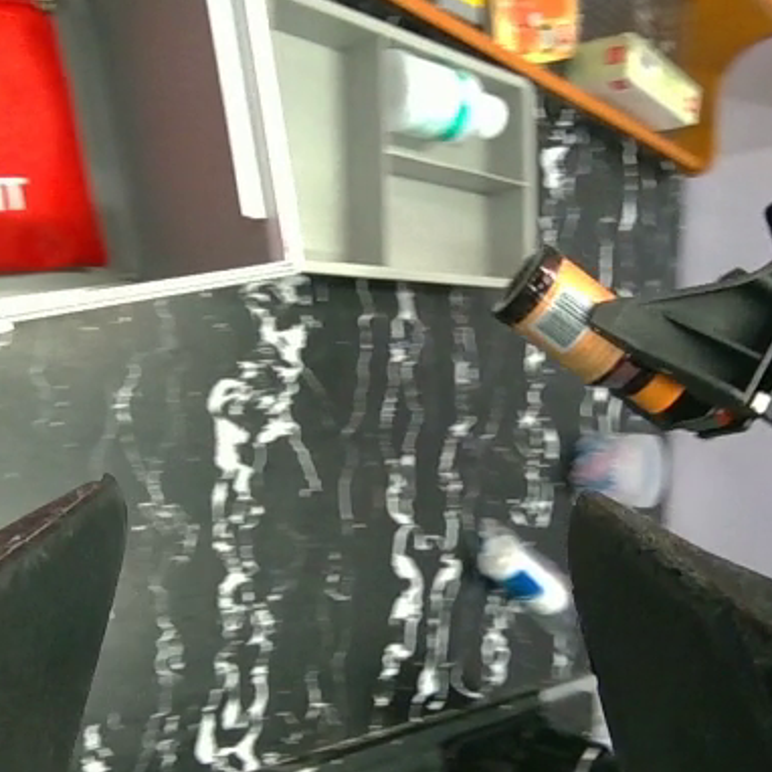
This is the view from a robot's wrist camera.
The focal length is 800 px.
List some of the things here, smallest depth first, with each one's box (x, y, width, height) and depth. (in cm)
1. white bottle: [384, 49, 125, 92]; 45.5 cm
2. white bottle: [477, 521, 103, 118]; 56.4 cm
3. red and white box: [570, 32, 133, 99]; 59.4 cm

